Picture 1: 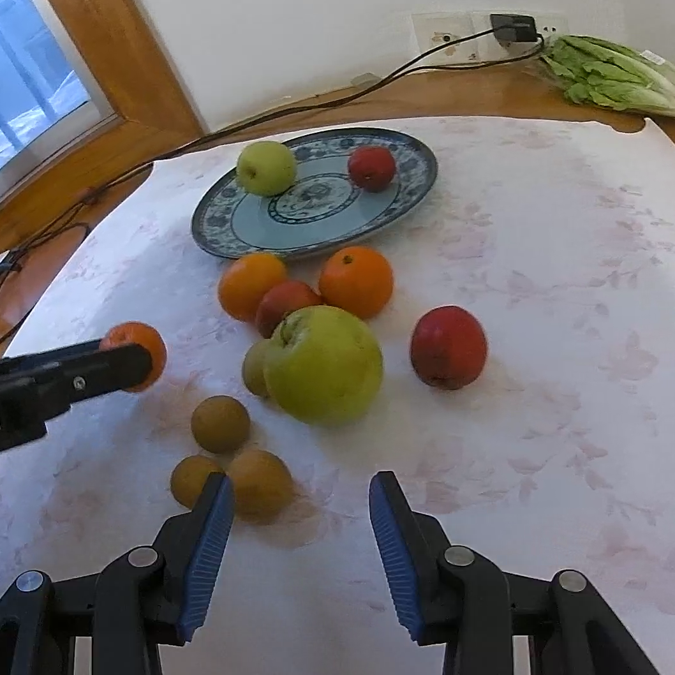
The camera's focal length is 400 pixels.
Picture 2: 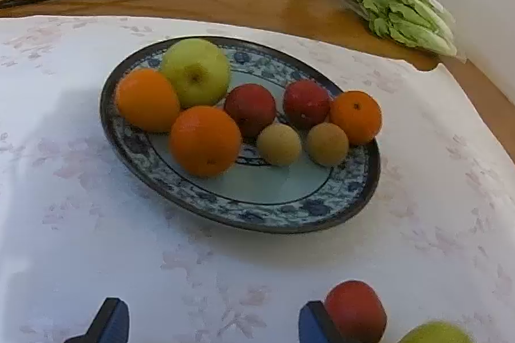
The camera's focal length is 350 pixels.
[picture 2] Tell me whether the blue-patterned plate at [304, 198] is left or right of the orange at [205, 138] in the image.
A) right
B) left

A)

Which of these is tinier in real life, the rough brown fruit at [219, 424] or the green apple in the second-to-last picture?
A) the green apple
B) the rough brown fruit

B)

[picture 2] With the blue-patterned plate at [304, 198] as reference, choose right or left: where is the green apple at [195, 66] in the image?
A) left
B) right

A)

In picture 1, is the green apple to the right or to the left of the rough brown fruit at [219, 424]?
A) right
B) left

A)

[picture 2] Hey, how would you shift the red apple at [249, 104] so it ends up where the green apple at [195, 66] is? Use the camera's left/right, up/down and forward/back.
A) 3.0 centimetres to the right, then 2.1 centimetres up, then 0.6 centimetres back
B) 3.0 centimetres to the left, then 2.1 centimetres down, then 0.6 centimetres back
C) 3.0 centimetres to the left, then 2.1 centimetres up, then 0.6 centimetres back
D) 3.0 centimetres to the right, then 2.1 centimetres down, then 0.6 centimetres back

C)

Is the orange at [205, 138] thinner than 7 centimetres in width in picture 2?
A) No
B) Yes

B)

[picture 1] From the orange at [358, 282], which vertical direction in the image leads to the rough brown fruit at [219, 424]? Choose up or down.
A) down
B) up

A)

